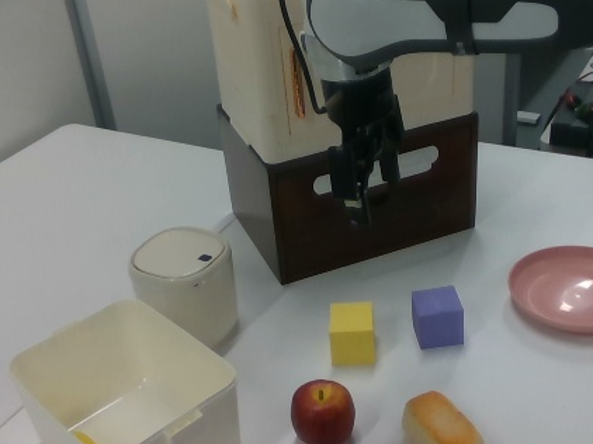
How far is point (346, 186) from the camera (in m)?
0.928
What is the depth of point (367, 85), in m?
0.880
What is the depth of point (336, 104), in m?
0.901
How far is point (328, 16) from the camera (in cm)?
72.2
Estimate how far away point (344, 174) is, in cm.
90.3
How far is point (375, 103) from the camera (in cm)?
89.3
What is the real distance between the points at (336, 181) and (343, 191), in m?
0.014
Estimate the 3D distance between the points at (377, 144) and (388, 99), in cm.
5.3
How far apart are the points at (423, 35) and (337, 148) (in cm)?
21.9
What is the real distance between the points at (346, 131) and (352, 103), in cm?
3.5
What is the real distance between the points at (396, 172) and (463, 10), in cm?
35.9
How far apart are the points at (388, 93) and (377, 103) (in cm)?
1.9
